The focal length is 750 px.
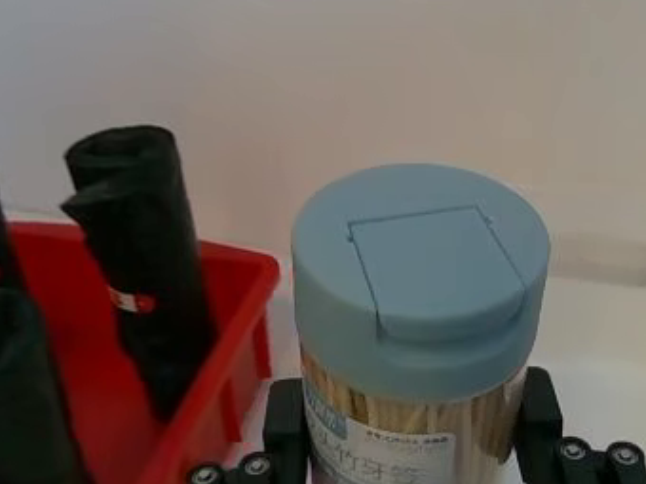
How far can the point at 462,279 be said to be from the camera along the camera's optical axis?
0.395 ft

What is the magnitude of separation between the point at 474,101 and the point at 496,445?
0.316 metres

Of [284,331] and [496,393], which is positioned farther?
[284,331]

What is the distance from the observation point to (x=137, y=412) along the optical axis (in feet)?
1.398

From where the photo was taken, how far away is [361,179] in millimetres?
142

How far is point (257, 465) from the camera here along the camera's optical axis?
14.8 cm

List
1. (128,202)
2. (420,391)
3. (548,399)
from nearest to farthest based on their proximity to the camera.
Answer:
1. (420,391)
2. (548,399)
3. (128,202)

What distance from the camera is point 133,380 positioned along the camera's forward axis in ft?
1.456

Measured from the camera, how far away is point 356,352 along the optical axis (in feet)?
0.399

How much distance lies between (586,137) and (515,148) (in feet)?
0.137

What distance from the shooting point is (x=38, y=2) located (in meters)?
0.482

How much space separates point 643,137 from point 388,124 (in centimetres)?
15.1

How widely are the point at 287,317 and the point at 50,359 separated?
24.4cm

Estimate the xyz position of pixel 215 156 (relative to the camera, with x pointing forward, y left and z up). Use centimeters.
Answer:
(51.4, 7.2, 5.9)

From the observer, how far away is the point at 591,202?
37.8 centimetres

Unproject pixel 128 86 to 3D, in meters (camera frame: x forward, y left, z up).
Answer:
(0.499, 0.128, 0.104)

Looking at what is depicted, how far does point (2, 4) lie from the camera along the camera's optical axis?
49.2 centimetres

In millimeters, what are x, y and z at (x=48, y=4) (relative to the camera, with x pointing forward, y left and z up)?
(481, 175, 152)

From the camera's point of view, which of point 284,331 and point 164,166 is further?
point 284,331

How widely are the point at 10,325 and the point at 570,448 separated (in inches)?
7.07

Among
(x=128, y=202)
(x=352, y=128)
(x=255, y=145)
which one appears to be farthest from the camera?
(x=255, y=145)

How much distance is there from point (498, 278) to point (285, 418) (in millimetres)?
56

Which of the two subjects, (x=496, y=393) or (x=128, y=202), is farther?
(x=128, y=202)
